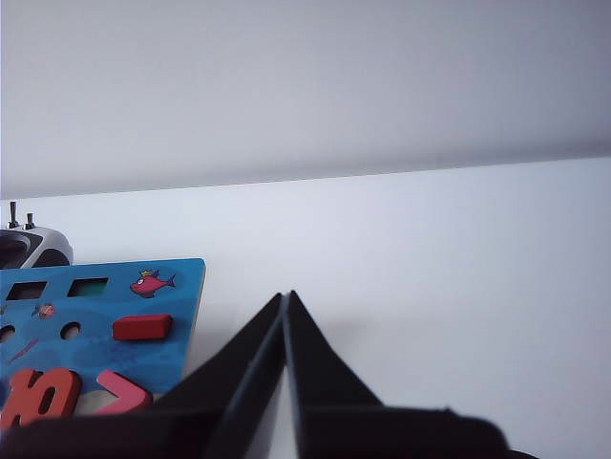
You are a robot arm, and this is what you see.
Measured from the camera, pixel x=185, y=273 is 308 mm away.
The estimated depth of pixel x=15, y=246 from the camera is 384 mm.
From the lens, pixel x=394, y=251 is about 412 mm away.
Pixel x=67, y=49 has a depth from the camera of 524 mm.
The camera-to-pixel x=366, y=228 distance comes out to 452 mm.
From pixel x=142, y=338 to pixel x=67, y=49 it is 424 mm.
